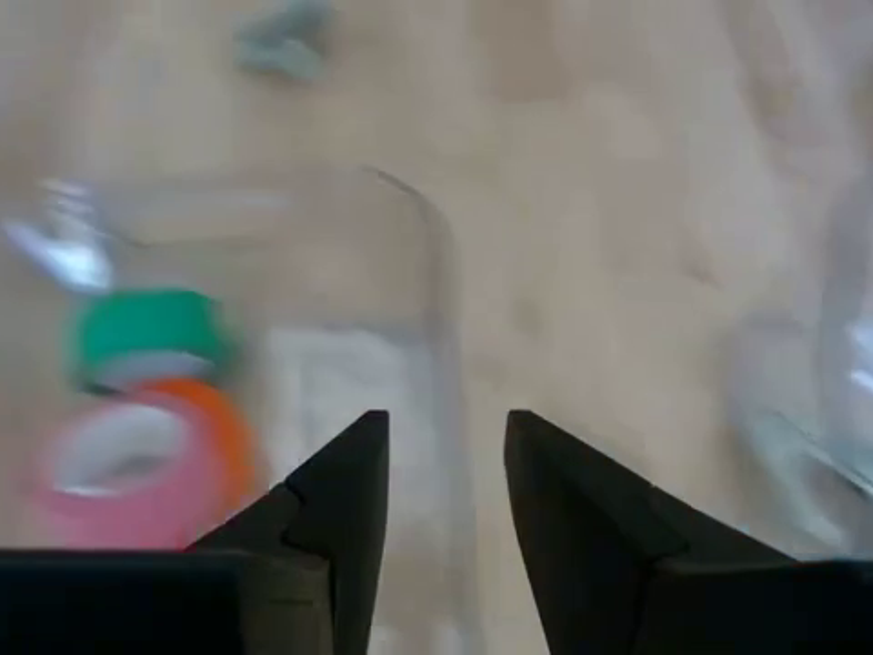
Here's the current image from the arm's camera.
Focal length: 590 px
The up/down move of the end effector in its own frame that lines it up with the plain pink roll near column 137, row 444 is 5.8 centimetres down.
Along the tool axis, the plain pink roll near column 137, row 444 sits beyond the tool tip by 9.4 centimetres.
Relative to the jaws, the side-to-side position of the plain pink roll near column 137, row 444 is 10.5 centimetres to the left.
